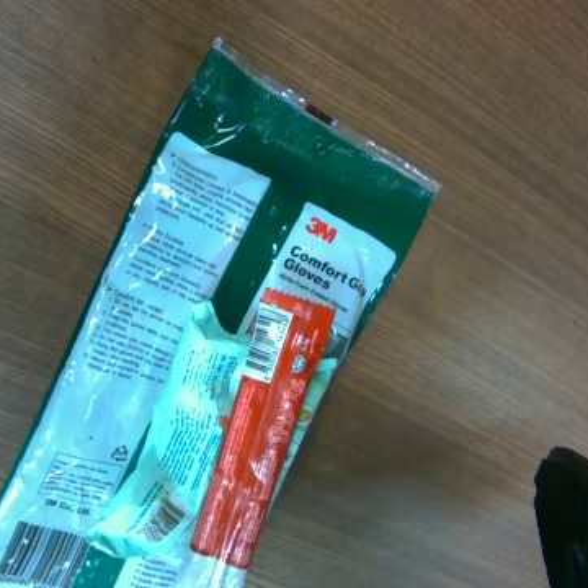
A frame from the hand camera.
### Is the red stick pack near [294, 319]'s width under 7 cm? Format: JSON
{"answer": true}

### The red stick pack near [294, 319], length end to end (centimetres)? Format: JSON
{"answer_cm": 12}

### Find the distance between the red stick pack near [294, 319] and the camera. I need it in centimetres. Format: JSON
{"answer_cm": 23}

